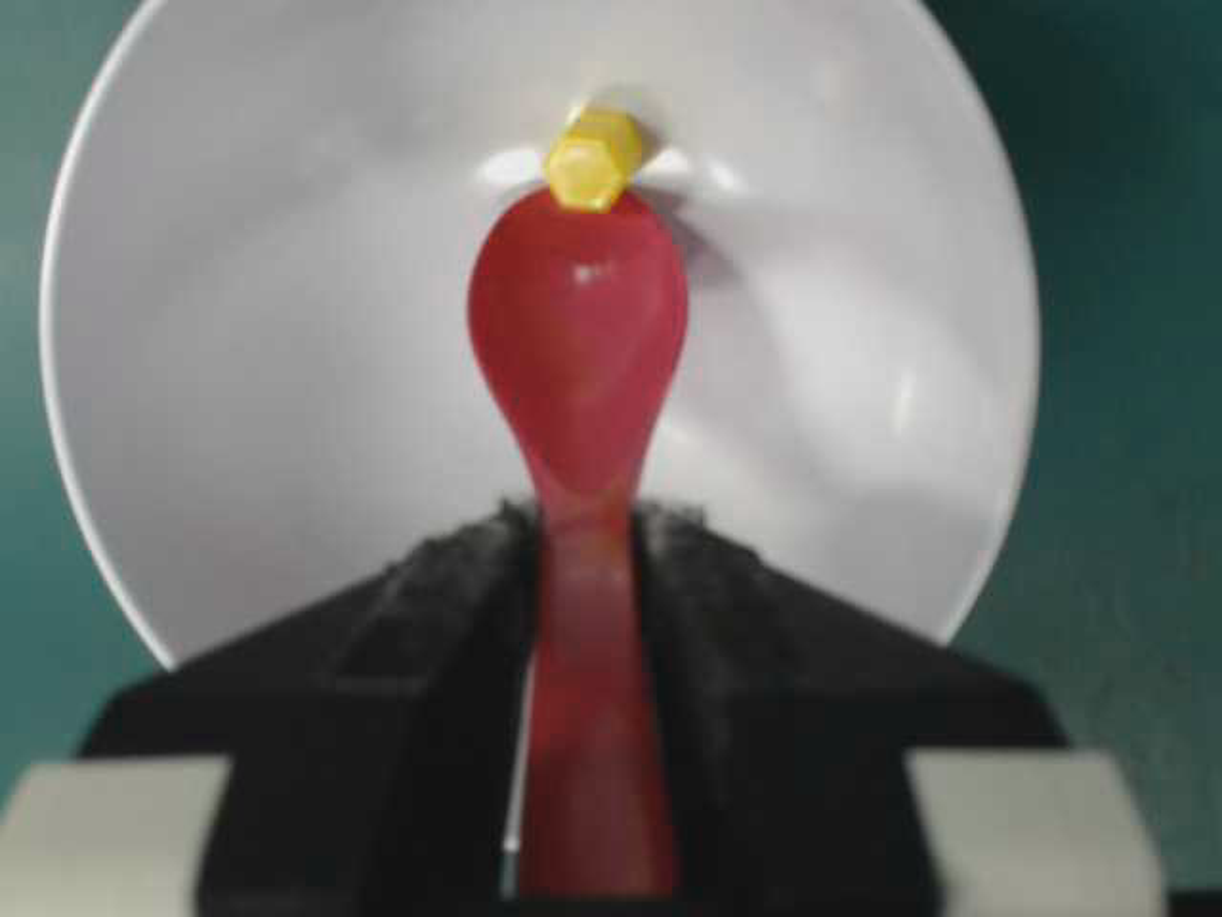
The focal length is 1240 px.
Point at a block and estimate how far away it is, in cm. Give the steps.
Position in the image: (598, 157)
Opposite edges: (562, 136), (626, 184)
Size in pixels = √((626 − 562)² + (184 − 136)²) = 80 px
Real size ≈ 1.3 cm
Distance from the camera = focal length × real size / size in pixels = 1240 × 1.3 / 80 = 20.1 cm
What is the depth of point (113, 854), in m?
0.070
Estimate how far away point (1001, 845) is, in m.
0.071
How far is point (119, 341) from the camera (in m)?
0.205
